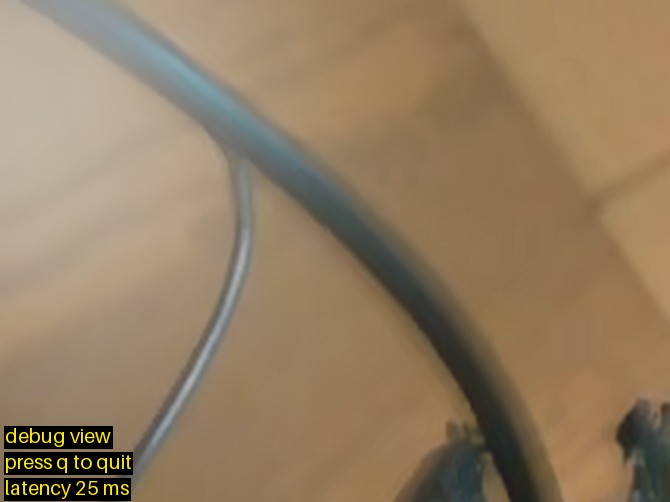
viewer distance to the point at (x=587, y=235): 48cm
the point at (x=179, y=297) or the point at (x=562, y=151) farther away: the point at (x=562, y=151)
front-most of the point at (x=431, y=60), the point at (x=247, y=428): the point at (x=247, y=428)
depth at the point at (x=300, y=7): 46cm
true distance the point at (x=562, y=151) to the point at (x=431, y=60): 8cm
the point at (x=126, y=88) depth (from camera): 41cm
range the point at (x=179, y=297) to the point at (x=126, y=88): 9cm
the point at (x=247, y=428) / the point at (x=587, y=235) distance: 19cm
